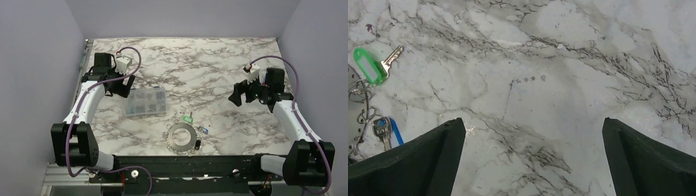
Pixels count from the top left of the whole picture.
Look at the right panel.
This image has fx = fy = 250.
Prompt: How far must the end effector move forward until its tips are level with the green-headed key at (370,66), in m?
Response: 0.136 m

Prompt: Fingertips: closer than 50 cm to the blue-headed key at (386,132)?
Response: yes

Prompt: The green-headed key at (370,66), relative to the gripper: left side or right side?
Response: left

